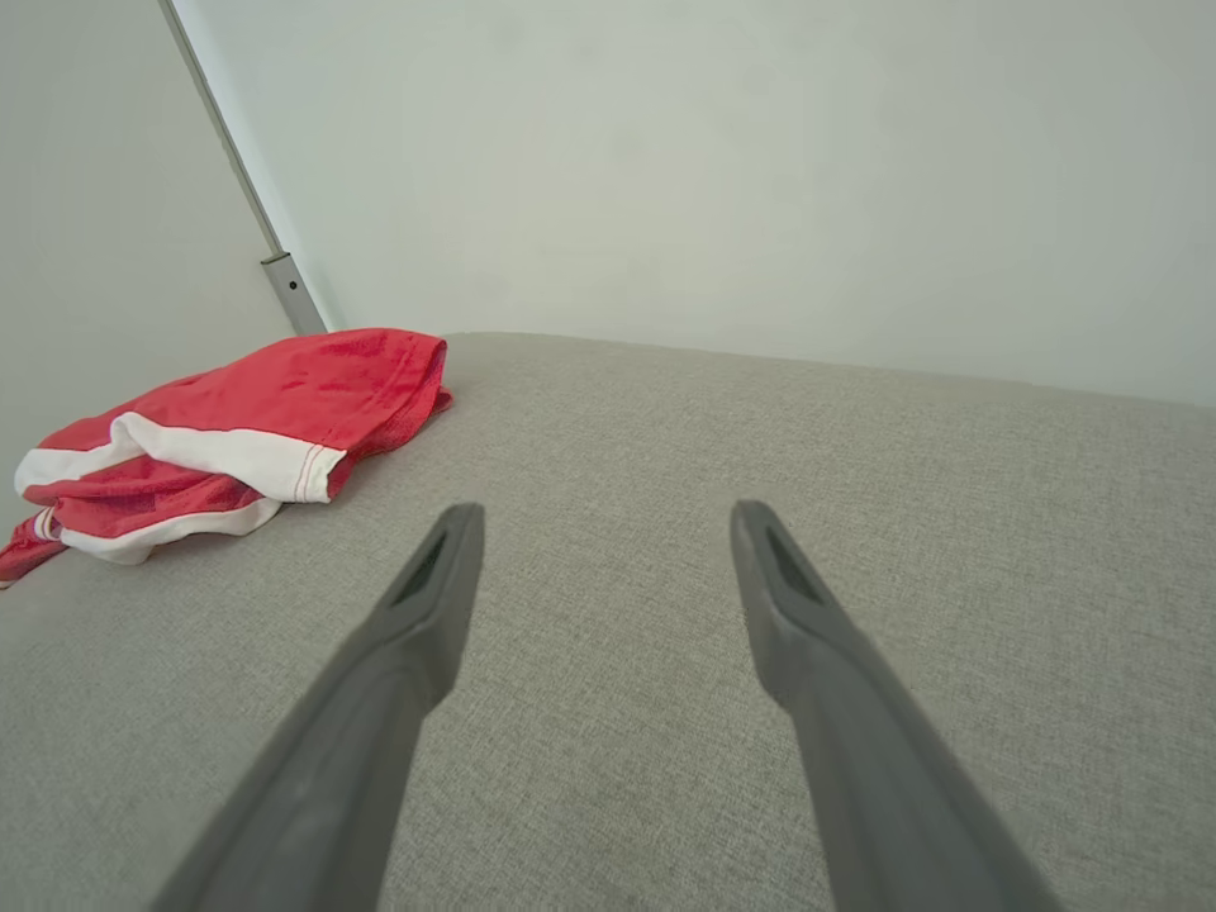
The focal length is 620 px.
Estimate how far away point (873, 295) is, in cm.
48.9
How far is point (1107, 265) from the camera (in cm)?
39.1
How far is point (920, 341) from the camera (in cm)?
48.7
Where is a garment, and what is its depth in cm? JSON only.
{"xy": [222, 445], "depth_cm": 33.0}
